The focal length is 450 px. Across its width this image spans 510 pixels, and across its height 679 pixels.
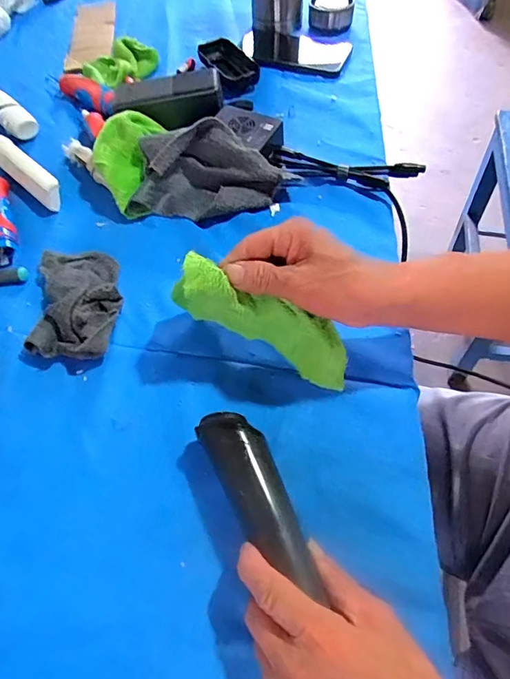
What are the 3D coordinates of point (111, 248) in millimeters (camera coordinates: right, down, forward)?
(-148, -94, 463)

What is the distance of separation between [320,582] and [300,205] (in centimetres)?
36.4

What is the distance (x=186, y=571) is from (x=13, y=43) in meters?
0.81

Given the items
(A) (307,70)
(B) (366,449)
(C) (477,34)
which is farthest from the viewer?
(C) (477,34)

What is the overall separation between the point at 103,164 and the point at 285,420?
32.9 centimetres

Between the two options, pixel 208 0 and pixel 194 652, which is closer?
pixel 194 652

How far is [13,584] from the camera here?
1.027ft

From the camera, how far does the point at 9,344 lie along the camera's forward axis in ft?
1.33

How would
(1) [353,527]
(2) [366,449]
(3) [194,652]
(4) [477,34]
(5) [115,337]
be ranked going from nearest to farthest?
(3) [194,652]
(1) [353,527]
(2) [366,449]
(5) [115,337]
(4) [477,34]

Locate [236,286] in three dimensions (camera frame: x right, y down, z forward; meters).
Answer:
(-0.014, -0.040, 0.335)

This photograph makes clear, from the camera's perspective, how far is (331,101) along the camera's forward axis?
579mm

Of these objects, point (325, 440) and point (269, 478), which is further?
point (325, 440)

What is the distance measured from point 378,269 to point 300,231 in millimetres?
62

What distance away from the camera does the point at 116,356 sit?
1.297ft

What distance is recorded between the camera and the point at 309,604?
24.7cm

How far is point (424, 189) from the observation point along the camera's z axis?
130.6 cm

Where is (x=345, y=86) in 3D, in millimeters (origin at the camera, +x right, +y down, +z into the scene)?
(120, -335, 593)

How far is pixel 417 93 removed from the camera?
1.44 m

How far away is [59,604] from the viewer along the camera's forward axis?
0.30 meters

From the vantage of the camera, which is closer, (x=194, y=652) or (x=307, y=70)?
(x=194, y=652)

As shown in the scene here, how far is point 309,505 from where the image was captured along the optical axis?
1.068ft

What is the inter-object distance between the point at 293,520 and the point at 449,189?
1.28 metres

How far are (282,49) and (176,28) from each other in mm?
180
